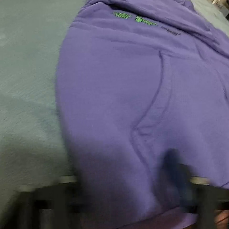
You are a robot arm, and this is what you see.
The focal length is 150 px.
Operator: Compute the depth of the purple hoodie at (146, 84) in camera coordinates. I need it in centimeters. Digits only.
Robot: 14.0
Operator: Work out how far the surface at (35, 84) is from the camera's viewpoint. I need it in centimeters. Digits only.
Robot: 12.5
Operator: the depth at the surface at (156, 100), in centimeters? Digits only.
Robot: 13.3
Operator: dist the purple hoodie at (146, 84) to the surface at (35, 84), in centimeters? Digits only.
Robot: 10.8
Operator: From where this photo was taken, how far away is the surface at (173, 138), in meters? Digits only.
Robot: 0.119
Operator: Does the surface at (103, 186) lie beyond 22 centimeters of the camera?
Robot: No
